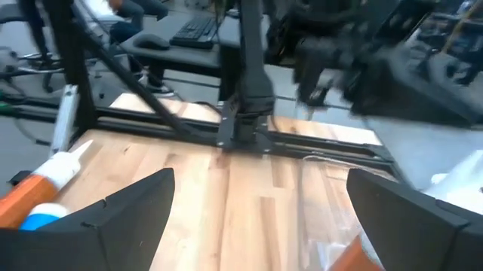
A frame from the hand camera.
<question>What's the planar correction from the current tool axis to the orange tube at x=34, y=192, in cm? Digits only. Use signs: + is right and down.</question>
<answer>-32.3, 15.2</answer>
